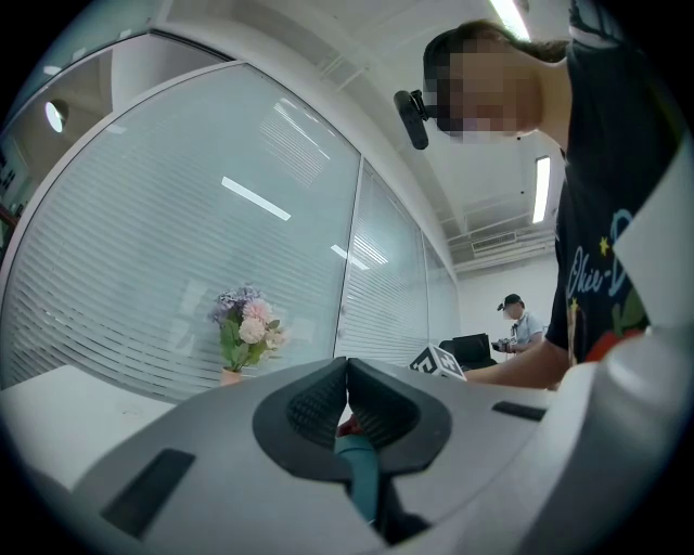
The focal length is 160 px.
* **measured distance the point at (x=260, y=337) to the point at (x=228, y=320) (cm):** 8
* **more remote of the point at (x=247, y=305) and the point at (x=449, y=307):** point at (x=449, y=307)
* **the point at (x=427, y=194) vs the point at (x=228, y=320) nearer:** point at (x=228, y=320)
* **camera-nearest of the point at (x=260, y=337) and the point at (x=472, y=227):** point at (x=260, y=337)
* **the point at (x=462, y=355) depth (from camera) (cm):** 108
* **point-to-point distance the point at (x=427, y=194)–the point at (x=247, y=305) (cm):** 305
